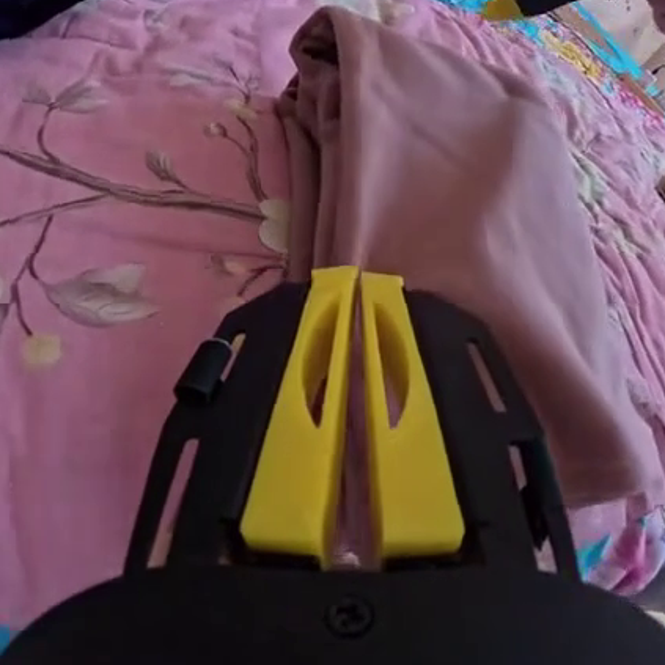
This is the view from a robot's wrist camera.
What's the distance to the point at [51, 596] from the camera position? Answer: It's roughly 154mm from the lens.
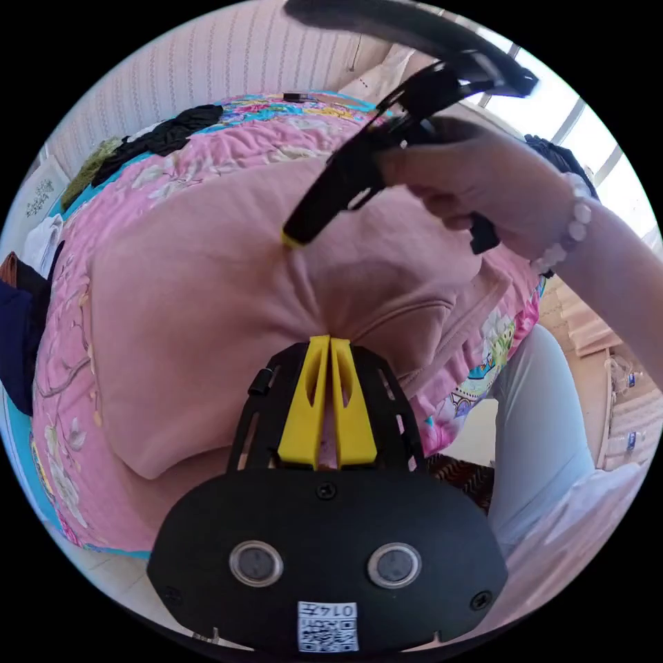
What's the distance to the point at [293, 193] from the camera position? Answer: It's roughly 187mm from the lens.
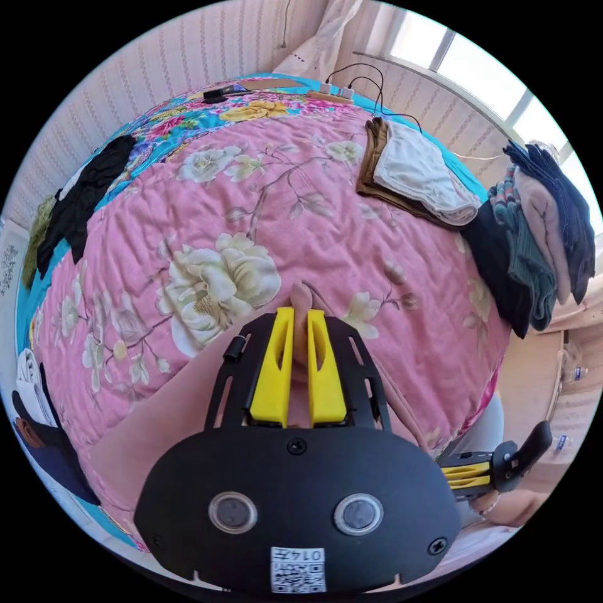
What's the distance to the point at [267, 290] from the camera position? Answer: It's roughly 202mm from the lens.
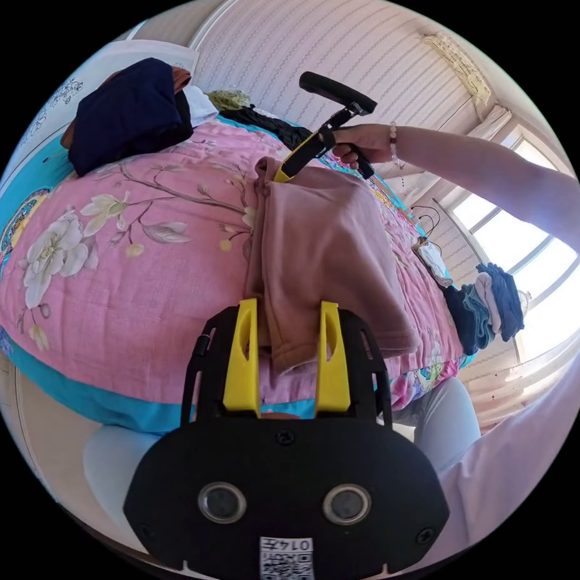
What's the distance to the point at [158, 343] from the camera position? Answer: It's roughly 114mm from the lens.
